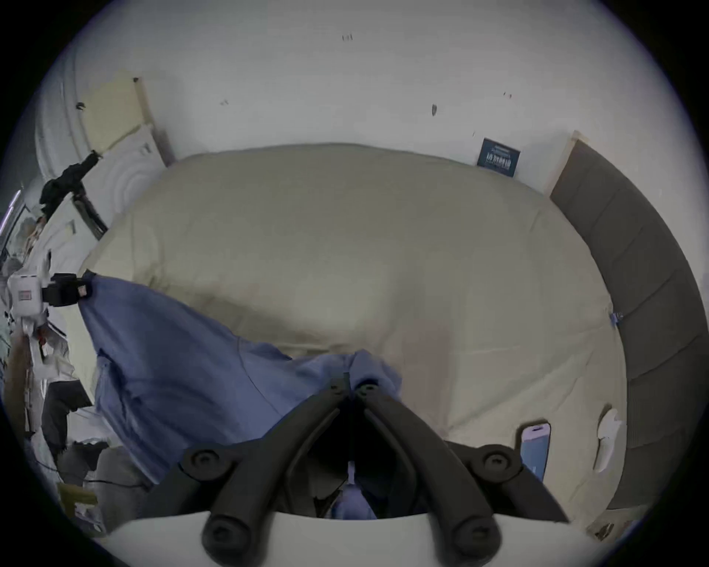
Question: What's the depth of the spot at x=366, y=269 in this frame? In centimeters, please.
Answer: It's 35.5 centimetres away.

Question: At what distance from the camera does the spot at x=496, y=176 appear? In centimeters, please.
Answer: The depth is 62.5 centimetres.

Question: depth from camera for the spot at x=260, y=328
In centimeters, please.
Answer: About 29.4 centimetres.

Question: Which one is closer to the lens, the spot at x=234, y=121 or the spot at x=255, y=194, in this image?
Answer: The spot at x=255, y=194 is closer.

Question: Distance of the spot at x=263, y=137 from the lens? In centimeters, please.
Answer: Its depth is about 81.5 centimetres.

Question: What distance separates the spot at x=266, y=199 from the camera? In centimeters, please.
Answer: The camera is 49.2 centimetres from the spot at x=266, y=199.

